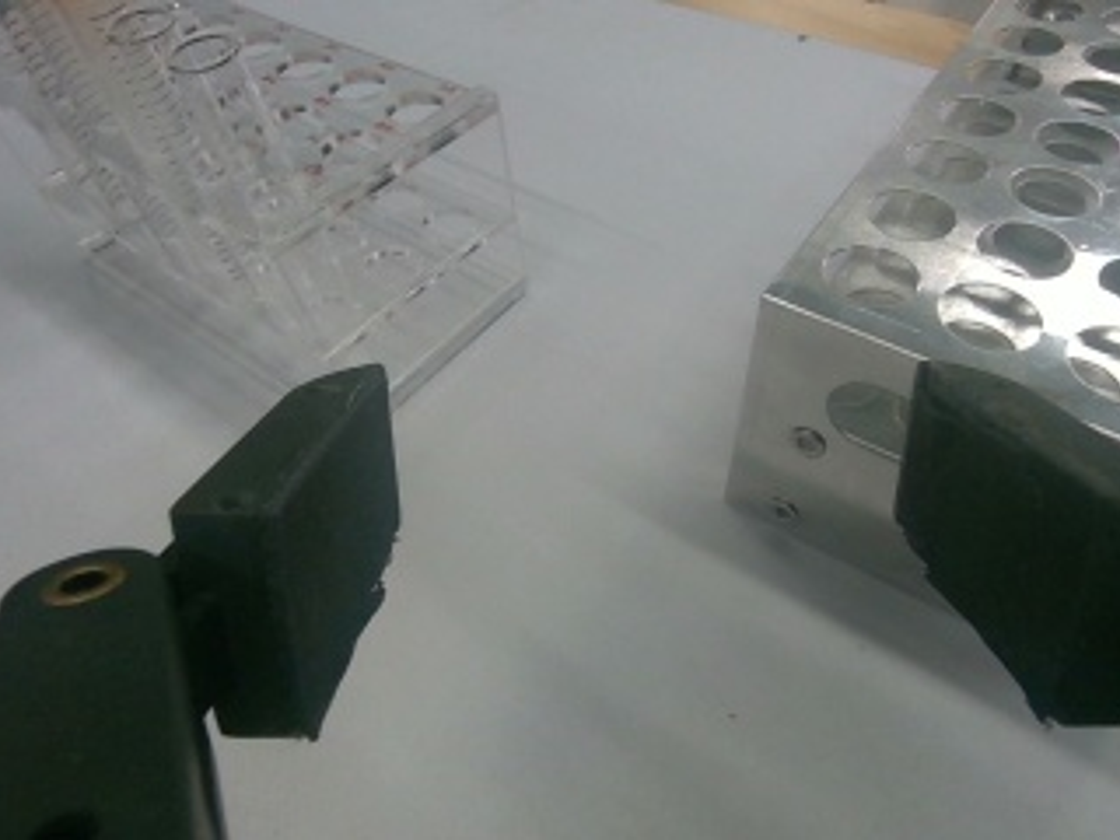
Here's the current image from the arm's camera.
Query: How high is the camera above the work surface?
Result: The lens's height over the work surface is 177 millimetres.
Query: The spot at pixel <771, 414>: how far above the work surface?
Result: Relative to the work surface, the height of the spot at pixel <771, 414> is 41 millimetres.
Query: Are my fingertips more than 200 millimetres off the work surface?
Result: no
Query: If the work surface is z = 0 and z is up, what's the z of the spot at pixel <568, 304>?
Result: Measured up from the work surface, the spot at pixel <568, 304> is at 0 millimetres.
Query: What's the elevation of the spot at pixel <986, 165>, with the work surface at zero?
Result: The spot at pixel <986, 165> is 74 millimetres above the work surface.
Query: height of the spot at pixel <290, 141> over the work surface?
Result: Measured up from the work surface, the spot at pixel <290, 141> is at 70 millimetres.
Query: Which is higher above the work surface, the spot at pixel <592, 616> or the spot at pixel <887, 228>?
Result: Of the spot at pixel <592, 616> and the spot at pixel <887, 228>, the spot at pixel <887, 228> is higher.
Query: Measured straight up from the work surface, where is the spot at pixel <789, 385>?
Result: Measured up from the work surface, the spot at pixel <789, 385> is at 53 millimetres.
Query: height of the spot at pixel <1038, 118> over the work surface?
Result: The spot at pixel <1038, 118> is 74 millimetres above the work surface.
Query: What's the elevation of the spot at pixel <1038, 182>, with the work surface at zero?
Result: The spot at pixel <1038, 182> is 73 millimetres above the work surface.
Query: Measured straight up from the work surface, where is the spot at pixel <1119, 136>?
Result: The spot at pixel <1119, 136> is 74 millimetres above the work surface.
